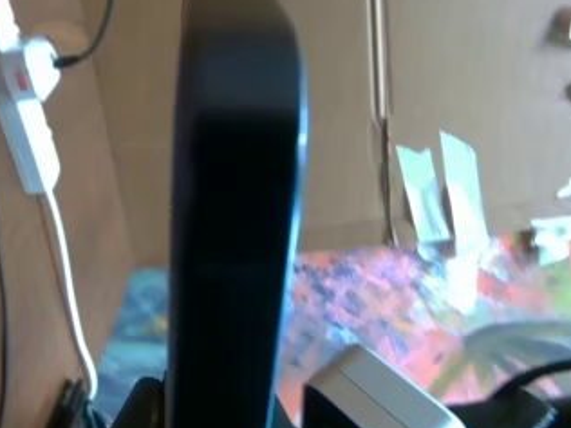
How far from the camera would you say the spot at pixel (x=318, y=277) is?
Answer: Estimated at 41.8 inches.
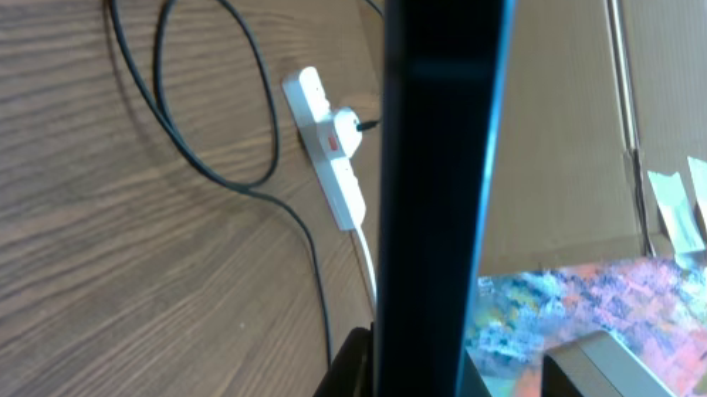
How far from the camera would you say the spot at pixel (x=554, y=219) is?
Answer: Estimated at 35.1 inches.
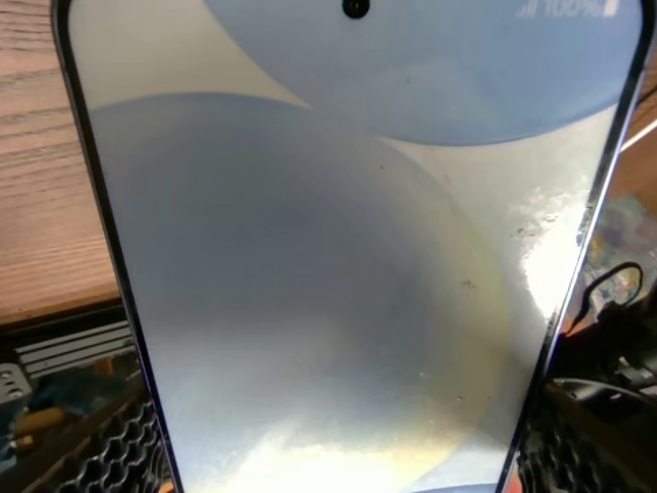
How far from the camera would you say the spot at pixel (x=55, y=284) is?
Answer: Estimated at 11.0 inches.
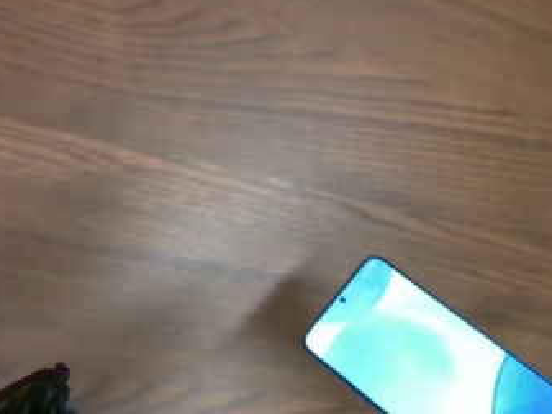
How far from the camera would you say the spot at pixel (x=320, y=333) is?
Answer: Estimated at 12.1 inches.
